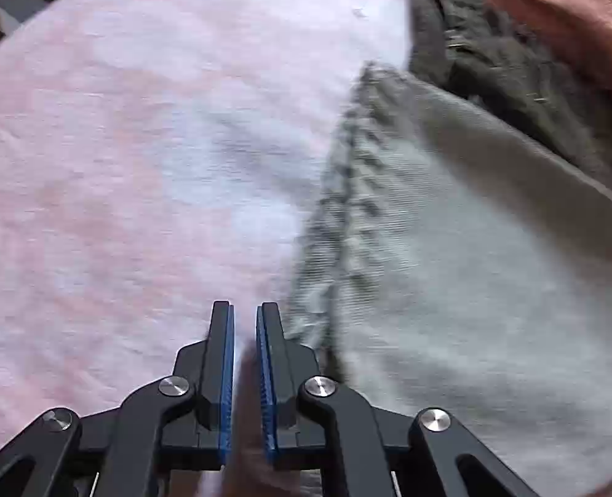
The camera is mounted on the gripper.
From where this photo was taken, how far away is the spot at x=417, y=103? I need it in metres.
0.178 m
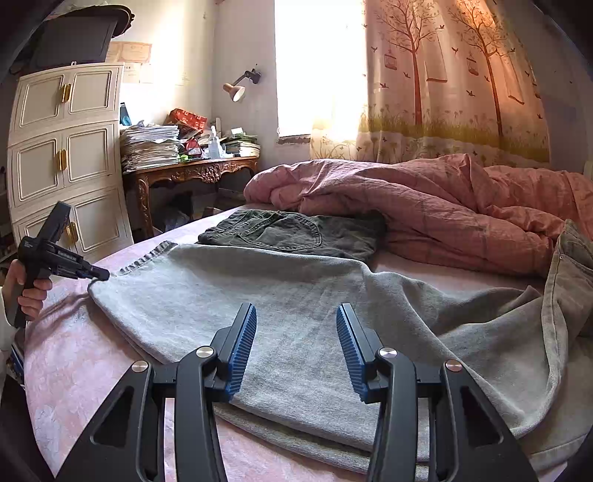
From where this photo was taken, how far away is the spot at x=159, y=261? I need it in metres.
0.375 m
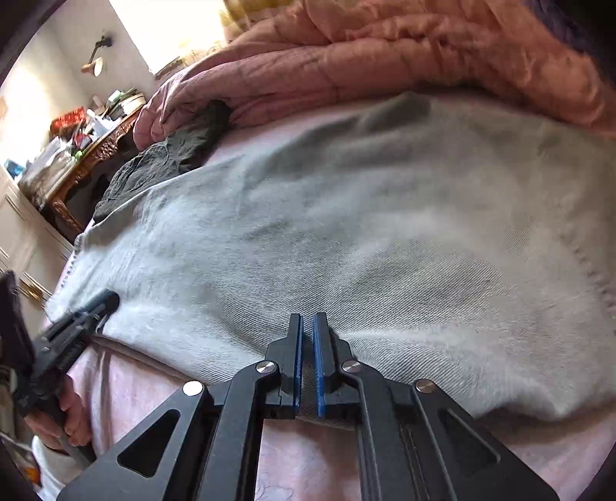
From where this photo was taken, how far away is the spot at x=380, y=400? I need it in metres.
0.060 m
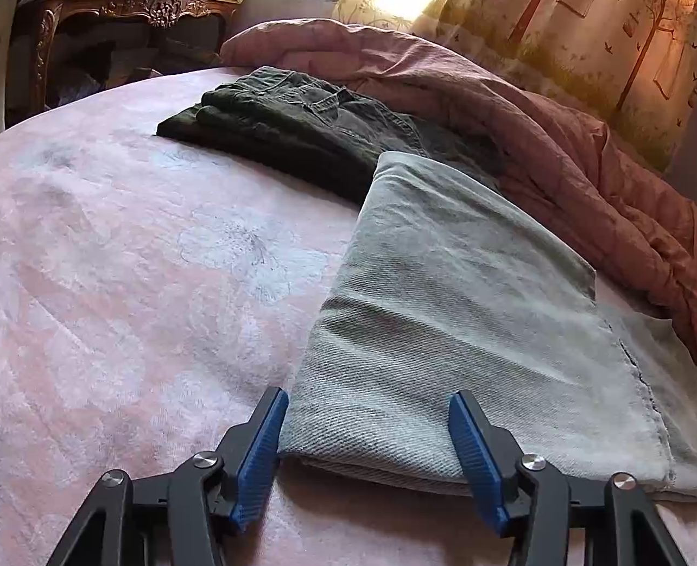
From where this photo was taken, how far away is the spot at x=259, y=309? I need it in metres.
0.142 m
